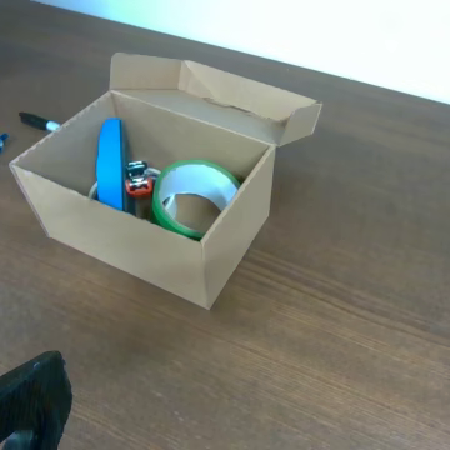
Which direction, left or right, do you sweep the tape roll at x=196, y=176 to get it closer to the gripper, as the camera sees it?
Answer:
Right.
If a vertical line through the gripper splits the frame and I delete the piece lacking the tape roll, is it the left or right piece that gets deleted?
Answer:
Right.
